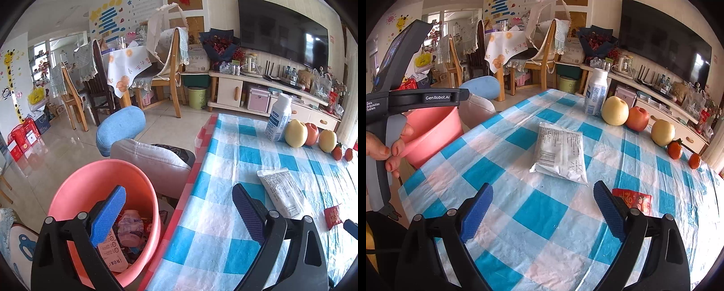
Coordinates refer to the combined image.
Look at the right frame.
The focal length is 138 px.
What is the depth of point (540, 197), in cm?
18.5
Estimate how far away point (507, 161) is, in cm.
22.7
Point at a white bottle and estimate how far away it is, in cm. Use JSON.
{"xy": [596, 92], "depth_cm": 32.2}
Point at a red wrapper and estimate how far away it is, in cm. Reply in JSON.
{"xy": [634, 199], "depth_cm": 15.8}
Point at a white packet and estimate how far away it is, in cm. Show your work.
Position in the image: (560, 152)
Opposite edges: (535, 147), (584, 158)
Apparent size = √((584 - 535)² + (158 - 147)²) = 50 px
Actual size ≈ 8.7 cm
Depth = focal length × actual size / apparent size = 138 × 8.7 / 50 = 24.0 cm
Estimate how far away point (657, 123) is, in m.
0.287
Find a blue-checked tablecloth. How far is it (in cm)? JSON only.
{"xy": [540, 213], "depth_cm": 16.7}
